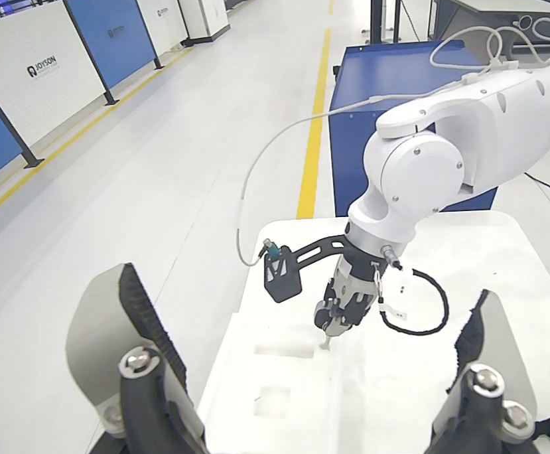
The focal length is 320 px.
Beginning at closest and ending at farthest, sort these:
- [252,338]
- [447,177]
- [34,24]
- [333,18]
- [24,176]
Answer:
[447,177], [252,338], [24,176], [34,24], [333,18]

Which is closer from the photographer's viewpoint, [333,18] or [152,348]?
[152,348]

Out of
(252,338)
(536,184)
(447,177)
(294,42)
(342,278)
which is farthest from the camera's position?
(294,42)

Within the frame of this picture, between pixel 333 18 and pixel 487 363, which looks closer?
pixel 487 363

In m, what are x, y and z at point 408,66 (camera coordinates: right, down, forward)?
(0.388, -0.468, 0.944)

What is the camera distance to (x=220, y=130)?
9.544 feet

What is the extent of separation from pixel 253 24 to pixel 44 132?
4373 millimetres

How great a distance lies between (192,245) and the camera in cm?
176.5

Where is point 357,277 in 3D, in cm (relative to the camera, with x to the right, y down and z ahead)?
(9.5, 5.7, 35.8)

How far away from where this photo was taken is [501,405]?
6.7 centimetres

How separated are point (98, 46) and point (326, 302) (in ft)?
15.13

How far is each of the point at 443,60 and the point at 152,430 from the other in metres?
1.17

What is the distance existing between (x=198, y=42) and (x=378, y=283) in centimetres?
654.4

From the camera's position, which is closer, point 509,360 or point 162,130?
point 509,360

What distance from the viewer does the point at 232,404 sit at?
43.3 centimetres

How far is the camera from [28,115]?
3107mm

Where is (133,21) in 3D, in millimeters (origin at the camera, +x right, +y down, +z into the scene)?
(-1811, -2623, 4561)

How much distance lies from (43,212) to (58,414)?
1.66 meters

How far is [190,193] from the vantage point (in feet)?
7.21

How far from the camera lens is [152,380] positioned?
8.1 centimetres

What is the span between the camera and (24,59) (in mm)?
3090

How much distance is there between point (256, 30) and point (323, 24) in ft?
3.94

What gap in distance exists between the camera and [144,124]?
335.9 centimetres
